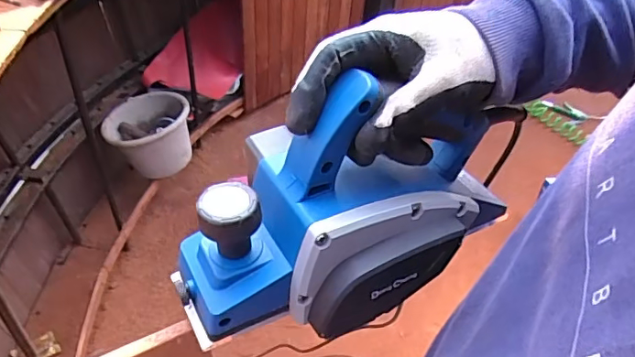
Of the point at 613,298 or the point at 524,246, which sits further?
the point at 524,246

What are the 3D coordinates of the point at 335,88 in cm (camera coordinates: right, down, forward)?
(1.1, -5.7, 33.2)

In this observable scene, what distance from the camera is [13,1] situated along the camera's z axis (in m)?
0.968

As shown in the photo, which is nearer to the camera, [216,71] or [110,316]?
[110,316]

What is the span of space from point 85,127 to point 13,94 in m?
0.199

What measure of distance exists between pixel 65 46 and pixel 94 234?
0.584 meters

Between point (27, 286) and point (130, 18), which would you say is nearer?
point (27, 286)

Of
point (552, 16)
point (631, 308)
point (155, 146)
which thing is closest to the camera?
point (631, 308)

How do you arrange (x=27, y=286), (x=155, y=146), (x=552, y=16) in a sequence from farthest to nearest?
(x=155, y=146)
(x=27, y=286)
(x=552, y=16)

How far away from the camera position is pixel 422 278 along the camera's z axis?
0.372 metres

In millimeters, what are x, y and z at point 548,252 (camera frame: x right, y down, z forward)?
(120, 39, 274)

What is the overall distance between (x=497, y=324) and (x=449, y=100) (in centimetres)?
13.6

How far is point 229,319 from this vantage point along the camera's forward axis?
13.58 inches

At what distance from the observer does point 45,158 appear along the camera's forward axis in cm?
149.8

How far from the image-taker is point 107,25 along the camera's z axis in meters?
1.763

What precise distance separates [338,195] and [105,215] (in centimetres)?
146.2

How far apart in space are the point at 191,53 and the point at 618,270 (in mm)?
1793

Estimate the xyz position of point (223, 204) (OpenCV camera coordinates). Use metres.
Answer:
(-0.061, 0.017, 0.329)

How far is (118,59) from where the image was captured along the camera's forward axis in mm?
1800

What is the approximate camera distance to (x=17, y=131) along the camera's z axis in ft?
4.650

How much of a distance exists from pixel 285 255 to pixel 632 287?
0.214 metres

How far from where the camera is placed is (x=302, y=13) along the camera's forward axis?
2.021m

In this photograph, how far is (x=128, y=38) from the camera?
193.5 centimetres
